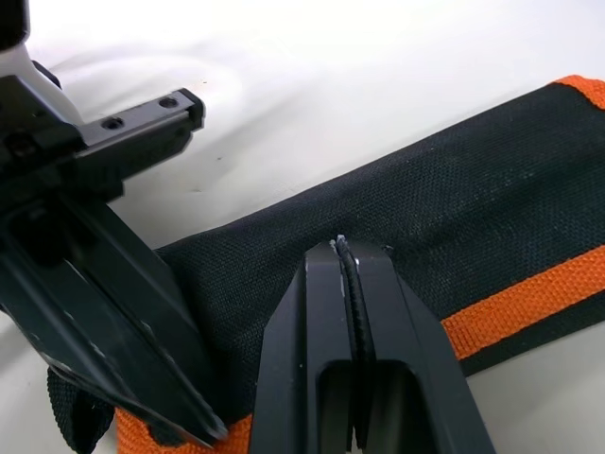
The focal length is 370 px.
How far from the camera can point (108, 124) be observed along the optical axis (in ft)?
0.361

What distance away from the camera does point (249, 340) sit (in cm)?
10.1

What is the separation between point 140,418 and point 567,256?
0.387 feet

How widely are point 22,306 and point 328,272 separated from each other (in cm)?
6.8

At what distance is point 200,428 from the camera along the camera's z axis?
0.272ft

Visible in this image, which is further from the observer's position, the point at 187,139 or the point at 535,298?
the point at 187,139

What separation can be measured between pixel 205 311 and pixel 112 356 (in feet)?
0.095

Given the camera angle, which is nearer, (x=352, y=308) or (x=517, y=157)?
(x=352, y=308)

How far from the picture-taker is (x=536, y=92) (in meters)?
0.145

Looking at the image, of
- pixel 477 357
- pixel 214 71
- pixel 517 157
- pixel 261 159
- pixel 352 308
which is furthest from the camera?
pixel 214 71

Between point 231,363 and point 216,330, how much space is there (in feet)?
0.033

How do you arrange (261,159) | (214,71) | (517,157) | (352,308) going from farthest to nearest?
(214,71), (261,159), (517,157), (352,308)

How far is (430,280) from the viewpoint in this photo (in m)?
0.104

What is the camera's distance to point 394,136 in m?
0.149

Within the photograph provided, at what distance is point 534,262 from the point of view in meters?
0.104

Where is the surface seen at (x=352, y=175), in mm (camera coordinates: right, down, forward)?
(17, -17, 131)

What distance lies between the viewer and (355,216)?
11.7 cm

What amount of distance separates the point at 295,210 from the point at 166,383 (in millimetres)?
63

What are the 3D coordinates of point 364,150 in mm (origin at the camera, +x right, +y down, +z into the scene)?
(24, -28, 147)

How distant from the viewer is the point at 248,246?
4.56 inches

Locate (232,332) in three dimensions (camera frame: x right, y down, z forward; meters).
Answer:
(-0.019, 0.030, 0.102)

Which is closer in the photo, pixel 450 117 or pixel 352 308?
pixel 352 308

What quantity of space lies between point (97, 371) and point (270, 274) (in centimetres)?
5.0
